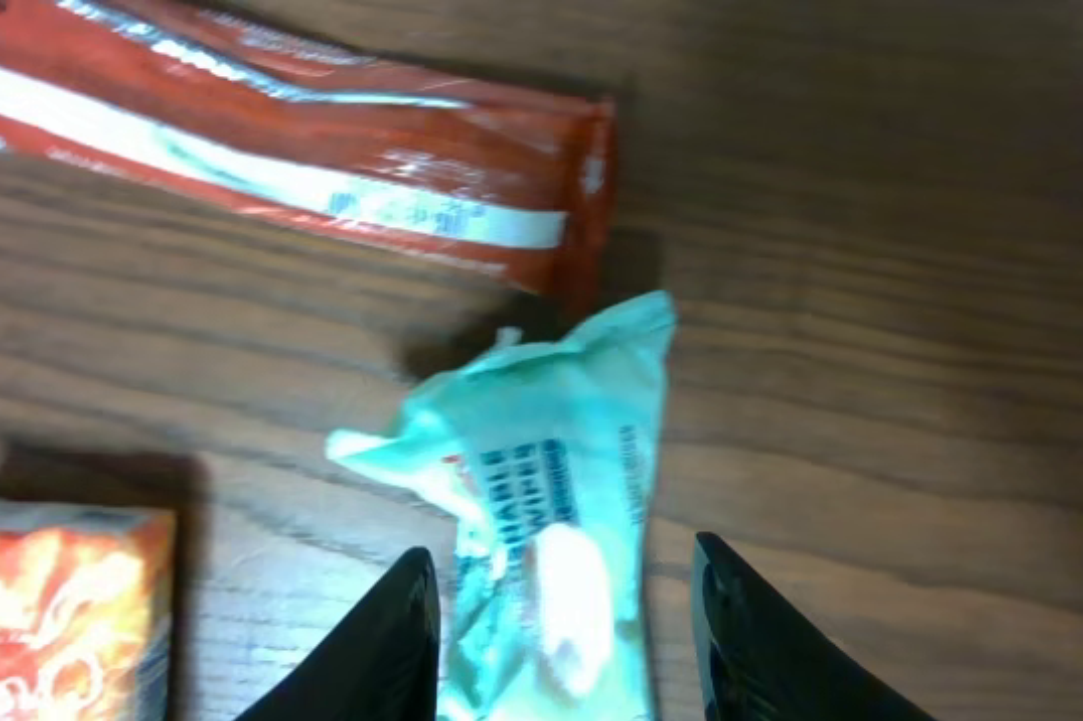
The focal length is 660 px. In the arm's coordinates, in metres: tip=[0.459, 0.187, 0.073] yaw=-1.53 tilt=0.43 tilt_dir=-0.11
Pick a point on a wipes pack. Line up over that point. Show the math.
Wipes pack: at (520, 442)
Where the gripper would land: (535, 533)
Offset right in the picture ~ -0.003 m
Offset up in the picture ~ 0.018 m
Picture right, in the arm's axes = (cos(yaw), sin(yaw)) = (cos(-1.53), sin(-1.53)) = (0.041, -0.999)
Picture up, in the arm's axes = (-sin(yaw), cos(yaw)) = (0.999, 0.041)
Move = offset right * picture right + offset up * picture up = -0.003 * (0.041, -0.999) + 0.018 * (0.999, 0.041) = (0.018, 0.004) m
Target = tip + move = (0.459, 0.187) + (0.018, 0.004) = (0.477, 0.191) m
Length of the move = sqrt(0.018**2 + 0.004**2) = 0.018 m
Lined up before the move (within 0.02 m)? 0.018 < 0.02, so yes
